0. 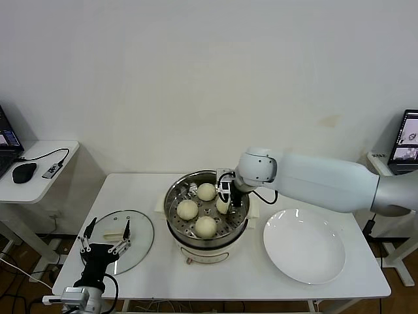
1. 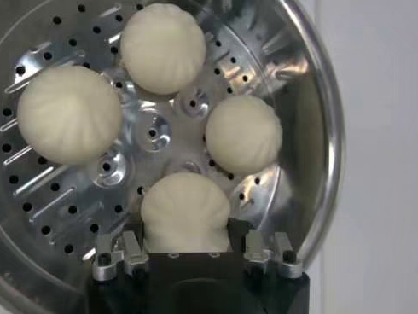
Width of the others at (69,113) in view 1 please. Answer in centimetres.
6.8 cm
